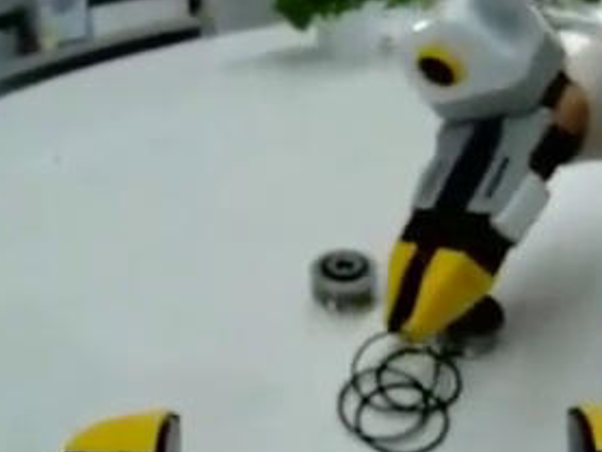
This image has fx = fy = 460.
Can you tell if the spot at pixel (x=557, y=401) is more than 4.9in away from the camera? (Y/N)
Y.
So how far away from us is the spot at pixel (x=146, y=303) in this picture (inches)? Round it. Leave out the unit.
11
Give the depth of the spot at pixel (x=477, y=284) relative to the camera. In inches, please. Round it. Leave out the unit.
8
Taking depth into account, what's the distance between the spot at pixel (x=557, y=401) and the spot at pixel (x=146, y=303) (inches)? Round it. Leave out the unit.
10
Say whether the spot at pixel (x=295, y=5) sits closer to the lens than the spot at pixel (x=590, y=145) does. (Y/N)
N.
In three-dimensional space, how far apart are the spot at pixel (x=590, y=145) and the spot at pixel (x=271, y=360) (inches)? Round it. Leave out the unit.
9
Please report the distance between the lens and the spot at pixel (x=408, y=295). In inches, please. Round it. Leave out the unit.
9
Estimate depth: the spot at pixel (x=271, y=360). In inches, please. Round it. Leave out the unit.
9
